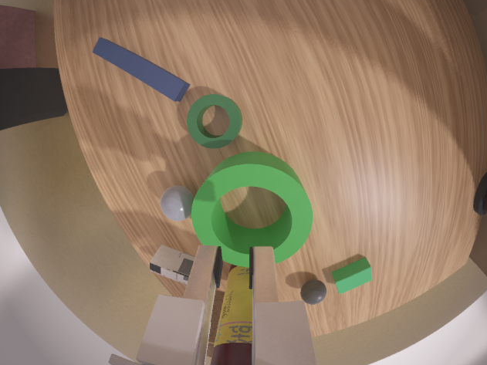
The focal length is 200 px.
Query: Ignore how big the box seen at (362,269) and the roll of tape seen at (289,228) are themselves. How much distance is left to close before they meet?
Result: About 111 millimeters
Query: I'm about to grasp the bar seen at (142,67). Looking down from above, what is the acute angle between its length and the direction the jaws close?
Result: About 35°
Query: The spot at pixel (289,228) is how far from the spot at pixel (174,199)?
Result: About 119 millimeters
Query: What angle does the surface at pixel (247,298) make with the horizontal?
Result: About 90°
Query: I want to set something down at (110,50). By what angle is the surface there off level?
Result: About 0°
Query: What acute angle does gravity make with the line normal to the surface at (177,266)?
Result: About 90°
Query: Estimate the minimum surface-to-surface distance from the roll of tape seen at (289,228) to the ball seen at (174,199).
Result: About 7 millimeters
